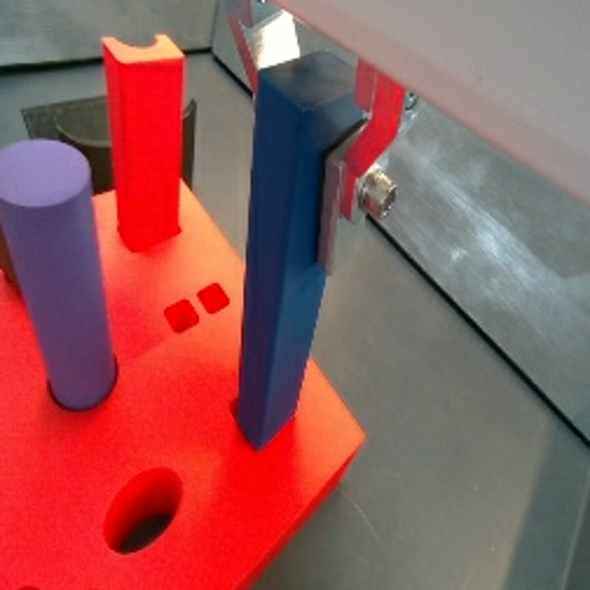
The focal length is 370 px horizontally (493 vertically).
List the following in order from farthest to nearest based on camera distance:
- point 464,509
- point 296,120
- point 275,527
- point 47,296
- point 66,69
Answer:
1. point 66,69
2. point 464,509
3. point 275,527
4. point 47,296
5. point 296,120

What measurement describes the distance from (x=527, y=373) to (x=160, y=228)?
361 millimetres

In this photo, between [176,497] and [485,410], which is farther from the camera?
[485,410]

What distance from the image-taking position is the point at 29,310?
15.8 centimetres

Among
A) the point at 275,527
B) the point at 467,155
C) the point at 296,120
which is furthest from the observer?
the point at 467,155

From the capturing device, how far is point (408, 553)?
254 mm

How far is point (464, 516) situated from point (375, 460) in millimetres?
74

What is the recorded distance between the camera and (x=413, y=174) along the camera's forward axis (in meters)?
0.438

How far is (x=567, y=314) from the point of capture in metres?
0.365

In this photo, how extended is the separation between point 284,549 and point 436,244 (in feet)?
0.975

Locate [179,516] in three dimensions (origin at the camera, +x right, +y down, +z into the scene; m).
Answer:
(-0.059, 0.084, 0.183)

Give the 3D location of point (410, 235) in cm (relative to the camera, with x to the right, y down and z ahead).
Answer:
(13.4, -5.2, 42.8)

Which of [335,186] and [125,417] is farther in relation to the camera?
[125,417]

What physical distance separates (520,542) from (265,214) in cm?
28.6

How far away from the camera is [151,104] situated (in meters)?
0.220

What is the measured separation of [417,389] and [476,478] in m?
0.070

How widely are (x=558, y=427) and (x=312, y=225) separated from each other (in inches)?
13.65

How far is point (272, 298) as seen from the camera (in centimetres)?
15.1

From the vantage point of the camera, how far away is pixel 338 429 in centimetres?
23.3

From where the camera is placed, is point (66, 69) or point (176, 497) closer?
point (176, 497)

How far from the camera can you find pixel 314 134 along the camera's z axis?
0.116 meters

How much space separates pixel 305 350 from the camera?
18.7 cm

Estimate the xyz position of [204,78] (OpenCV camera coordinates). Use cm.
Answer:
(-13.2, -23.9, 53.6)
